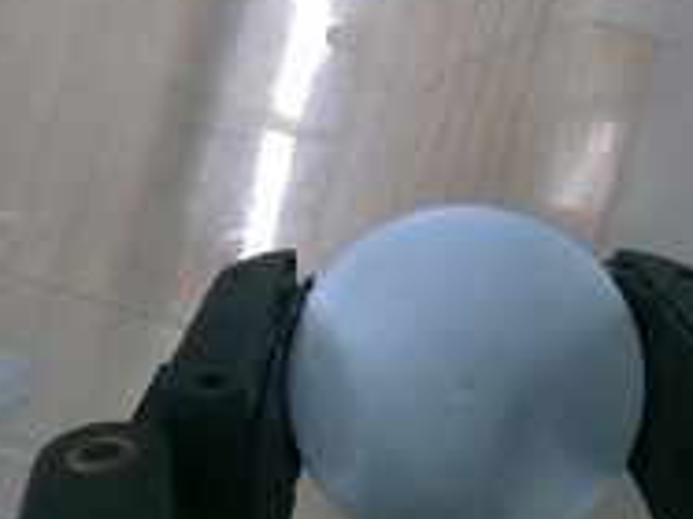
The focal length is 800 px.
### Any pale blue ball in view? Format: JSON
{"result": true}

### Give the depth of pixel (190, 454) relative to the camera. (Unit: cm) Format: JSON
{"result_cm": 7.1}

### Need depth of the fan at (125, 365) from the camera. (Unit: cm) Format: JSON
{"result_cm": null}

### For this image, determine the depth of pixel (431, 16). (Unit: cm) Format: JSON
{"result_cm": 17.7}

